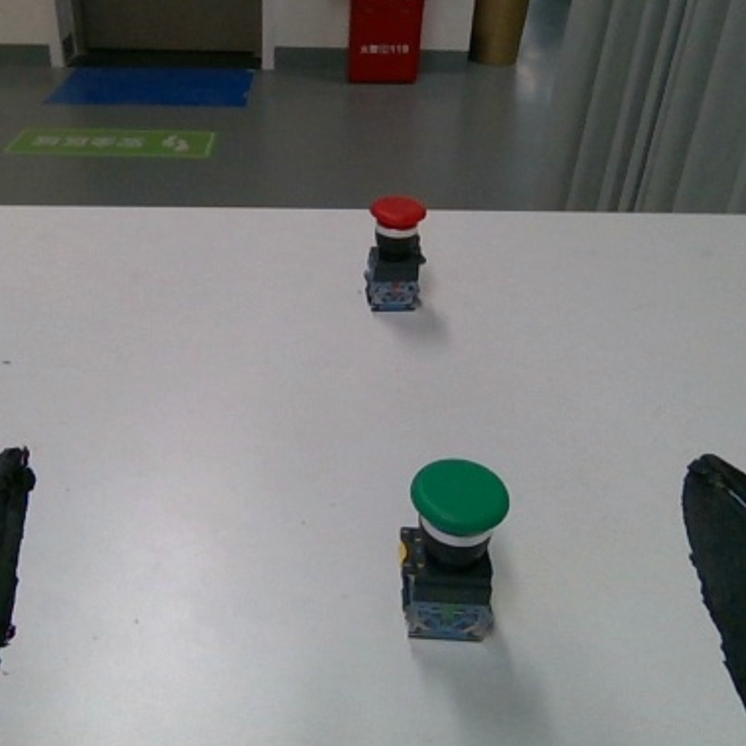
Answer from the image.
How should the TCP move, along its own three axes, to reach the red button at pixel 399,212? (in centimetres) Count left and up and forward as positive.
[-7.3, -14.5, 41.4]
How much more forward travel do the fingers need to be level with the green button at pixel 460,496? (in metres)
0.142
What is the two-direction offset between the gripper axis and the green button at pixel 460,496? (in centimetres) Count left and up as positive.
[-6.0, -14.1]
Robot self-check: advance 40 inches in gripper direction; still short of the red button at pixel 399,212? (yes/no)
No.
